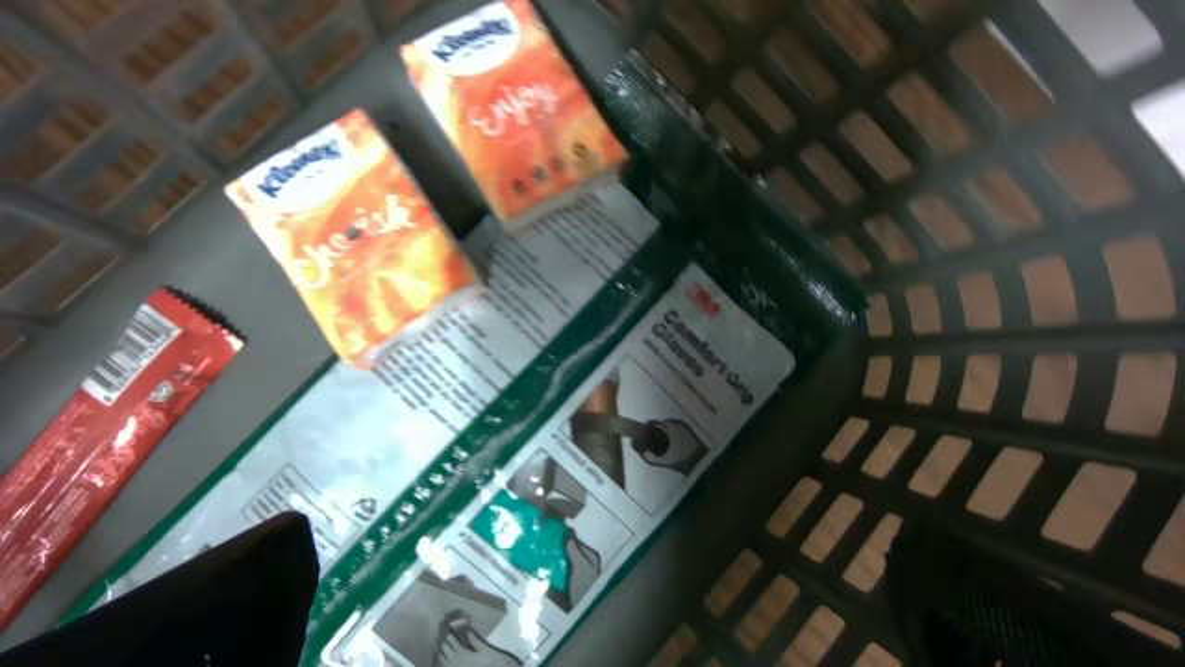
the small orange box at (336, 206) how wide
about 5.0cm

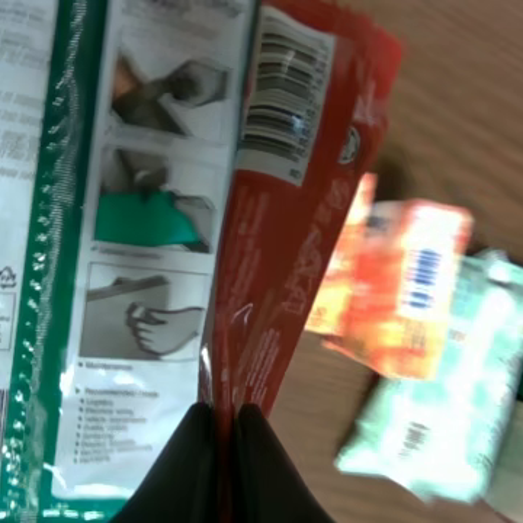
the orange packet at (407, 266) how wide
about 3.9cm

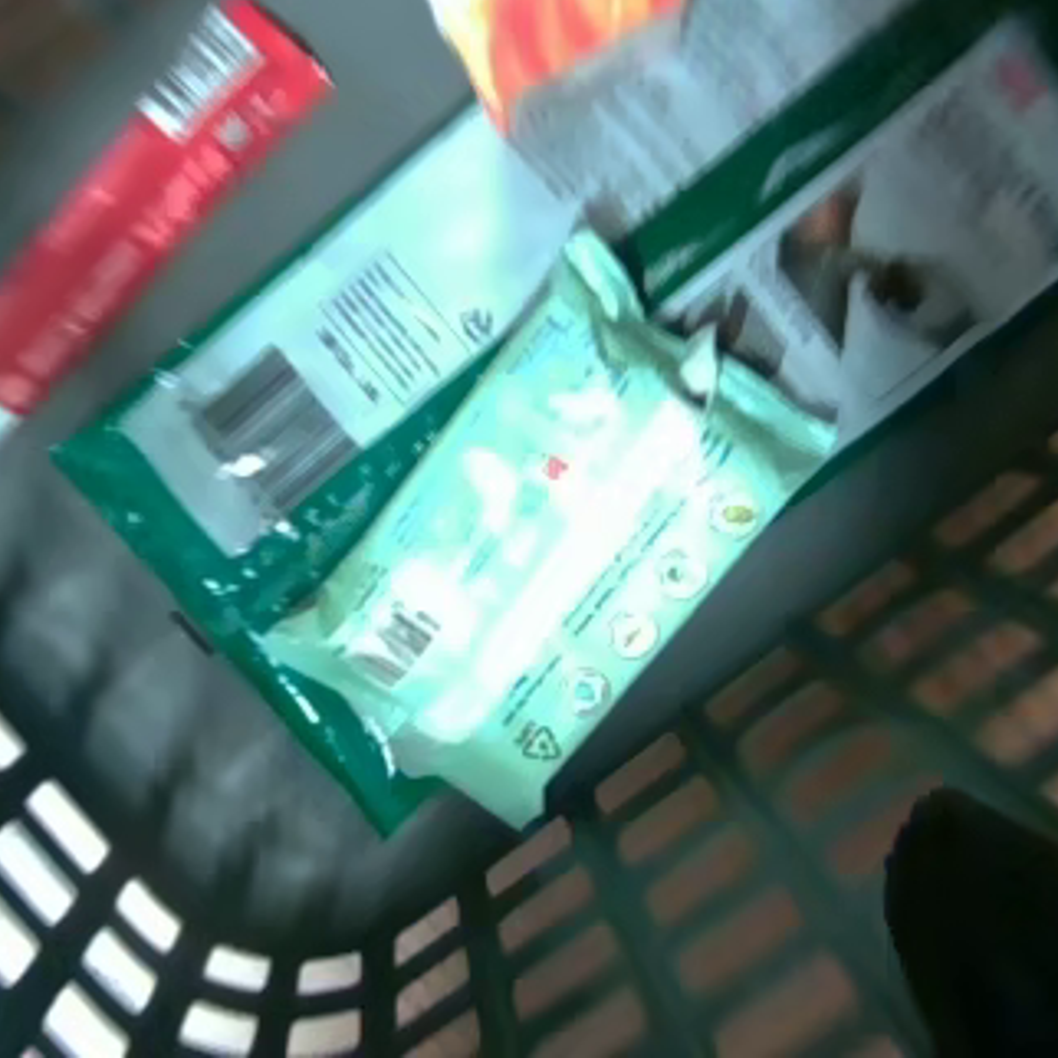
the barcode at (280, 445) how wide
about 3.6cm

